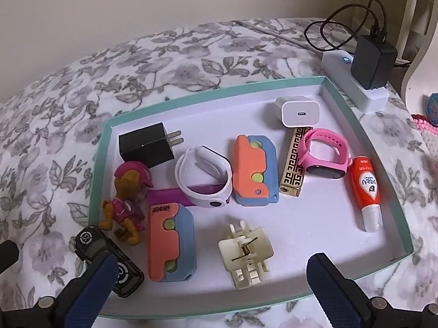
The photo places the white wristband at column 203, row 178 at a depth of 9 in.
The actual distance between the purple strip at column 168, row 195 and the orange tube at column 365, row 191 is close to 8 in.
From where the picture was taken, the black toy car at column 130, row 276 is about 7 in away.
